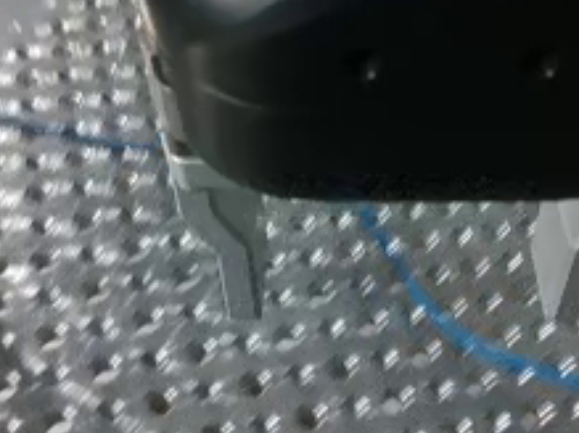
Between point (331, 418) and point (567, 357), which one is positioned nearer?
point (331, 418)

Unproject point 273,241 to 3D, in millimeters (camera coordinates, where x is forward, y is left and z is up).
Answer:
(280, 5, -9)

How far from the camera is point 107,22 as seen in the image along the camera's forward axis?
342mm

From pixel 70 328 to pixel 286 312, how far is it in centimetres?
6.8

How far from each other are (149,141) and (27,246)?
0.201 feet

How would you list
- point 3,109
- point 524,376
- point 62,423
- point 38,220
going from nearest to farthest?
point 62,423 → point 524,376 → point 38,220 → point 3,109

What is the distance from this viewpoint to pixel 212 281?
0.878 ft

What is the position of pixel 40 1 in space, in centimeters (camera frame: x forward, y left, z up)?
(34.6, 10.2, 8.8)

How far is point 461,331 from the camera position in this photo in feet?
0.869

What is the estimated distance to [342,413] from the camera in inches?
9.55

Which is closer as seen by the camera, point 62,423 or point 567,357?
point 62,423

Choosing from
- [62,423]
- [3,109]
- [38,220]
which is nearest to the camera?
[62,423]

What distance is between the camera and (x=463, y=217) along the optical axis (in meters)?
0.295

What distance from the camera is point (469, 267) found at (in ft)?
0.922

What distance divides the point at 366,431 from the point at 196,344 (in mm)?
59

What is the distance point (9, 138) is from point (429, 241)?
15.5 centimetres

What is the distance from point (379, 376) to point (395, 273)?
0.134 ft

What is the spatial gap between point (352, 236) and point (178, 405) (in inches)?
3.44

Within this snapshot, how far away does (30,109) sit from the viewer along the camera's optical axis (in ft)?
1.009

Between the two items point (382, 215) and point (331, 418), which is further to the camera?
point (382, 215)

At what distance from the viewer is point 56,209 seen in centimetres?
28.0

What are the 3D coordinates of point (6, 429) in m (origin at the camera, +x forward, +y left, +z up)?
(0.231, 0.080, -0.060)

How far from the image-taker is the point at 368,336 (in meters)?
0.260
